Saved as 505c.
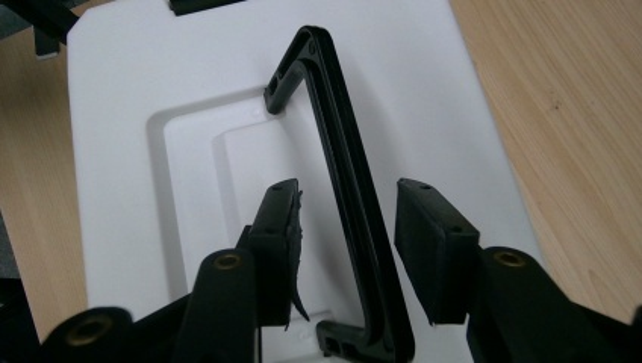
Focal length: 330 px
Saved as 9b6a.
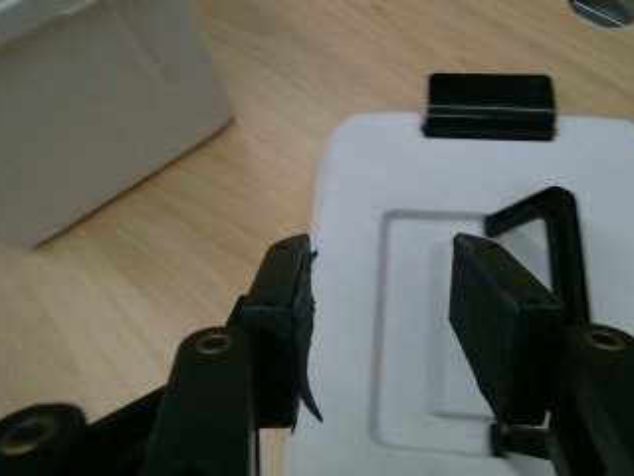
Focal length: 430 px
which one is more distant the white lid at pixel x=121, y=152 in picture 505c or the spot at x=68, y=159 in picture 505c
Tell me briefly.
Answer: Probably the spot at x=68, y=159 in picture 505c.
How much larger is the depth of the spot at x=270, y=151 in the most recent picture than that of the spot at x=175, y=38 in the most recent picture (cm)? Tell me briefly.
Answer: The spot at x=270, y=151 in the most recent picture is 6.4 cm farther back.
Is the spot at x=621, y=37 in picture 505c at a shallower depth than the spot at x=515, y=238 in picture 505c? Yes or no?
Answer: No.
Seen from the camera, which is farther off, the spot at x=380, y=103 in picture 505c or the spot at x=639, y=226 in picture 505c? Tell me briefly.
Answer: It's the spot at x=639, y=226 in picture 505c.
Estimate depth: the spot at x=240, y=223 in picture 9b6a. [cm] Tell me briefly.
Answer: About 25.4 cm from the camera.
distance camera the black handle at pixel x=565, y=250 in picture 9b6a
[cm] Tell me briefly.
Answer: 15.8 cm.
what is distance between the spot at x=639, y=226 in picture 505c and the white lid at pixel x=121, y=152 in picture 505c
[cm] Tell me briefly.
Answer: 36.4 cm or so.
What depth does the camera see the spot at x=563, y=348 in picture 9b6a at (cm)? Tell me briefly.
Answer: It's about 6.8 cm away.
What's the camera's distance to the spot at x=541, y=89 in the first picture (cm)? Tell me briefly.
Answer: Approximately 28.5 cm.
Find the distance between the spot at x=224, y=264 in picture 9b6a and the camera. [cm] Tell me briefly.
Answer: The depth is 24.7 cm.
